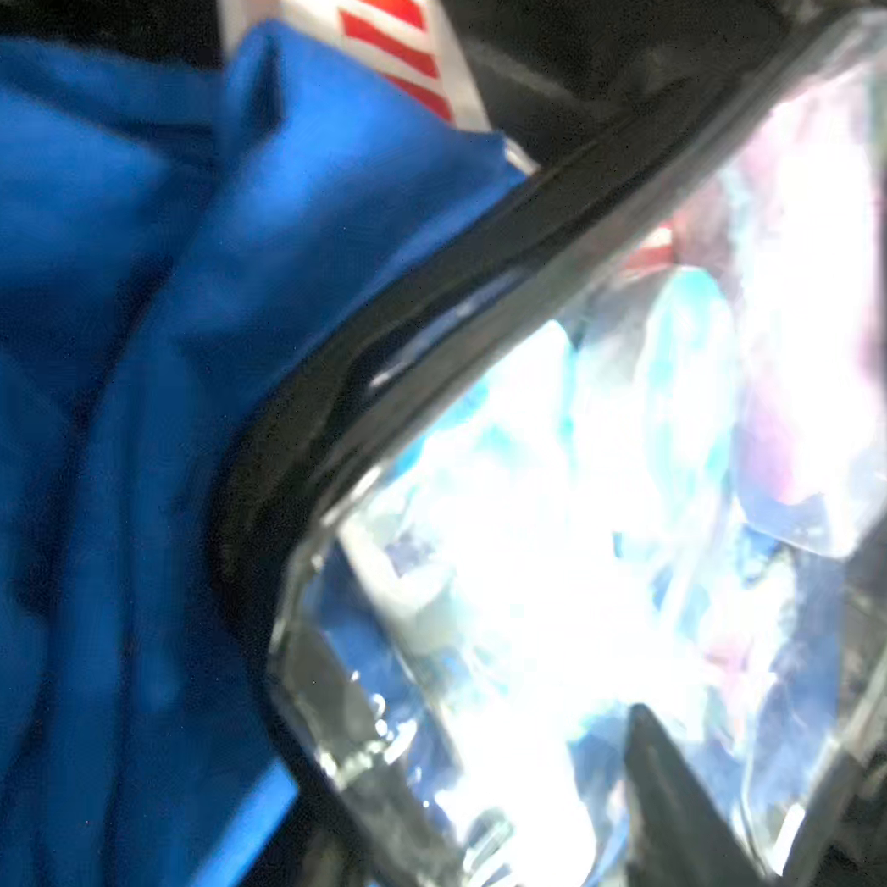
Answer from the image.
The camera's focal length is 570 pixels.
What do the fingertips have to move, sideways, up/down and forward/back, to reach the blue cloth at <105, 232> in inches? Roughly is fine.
Should be 2 inches left, 3 inches up and 0 inches forward.
